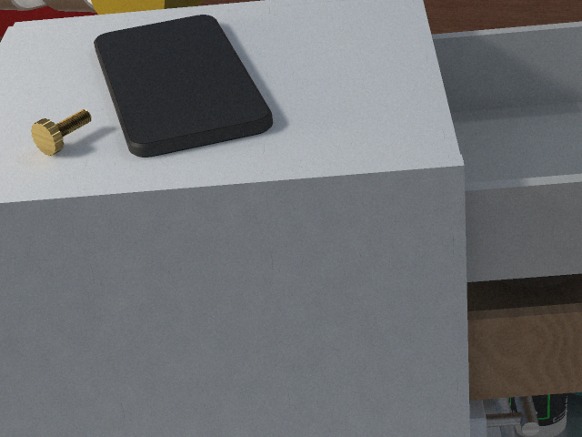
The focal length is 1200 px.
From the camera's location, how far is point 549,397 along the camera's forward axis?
100.1 cm

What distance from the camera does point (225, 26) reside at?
0.76 meters

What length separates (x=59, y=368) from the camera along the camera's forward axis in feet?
2.14

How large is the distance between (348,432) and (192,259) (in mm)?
143

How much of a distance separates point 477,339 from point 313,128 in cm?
14.9

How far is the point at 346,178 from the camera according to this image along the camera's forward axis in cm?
59.0

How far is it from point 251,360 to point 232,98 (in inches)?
5.58

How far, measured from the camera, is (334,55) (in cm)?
70.9

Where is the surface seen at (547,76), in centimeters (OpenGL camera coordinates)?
(16.9, 9.3, -79.2)

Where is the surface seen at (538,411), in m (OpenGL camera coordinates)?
(0.208, -0.162, -1.009)

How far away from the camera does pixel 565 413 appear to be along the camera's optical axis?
1.02m

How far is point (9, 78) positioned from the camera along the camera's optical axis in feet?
2.38

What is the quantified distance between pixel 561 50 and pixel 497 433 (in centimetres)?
38.9

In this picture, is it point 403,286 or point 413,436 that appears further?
point 413,436

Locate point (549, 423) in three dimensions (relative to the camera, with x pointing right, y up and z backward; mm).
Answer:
(219, -173, -1017)

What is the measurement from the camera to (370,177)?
589 millimetres

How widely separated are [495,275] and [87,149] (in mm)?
227

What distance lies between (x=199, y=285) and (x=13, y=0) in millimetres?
637

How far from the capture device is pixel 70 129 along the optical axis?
0.64 metres
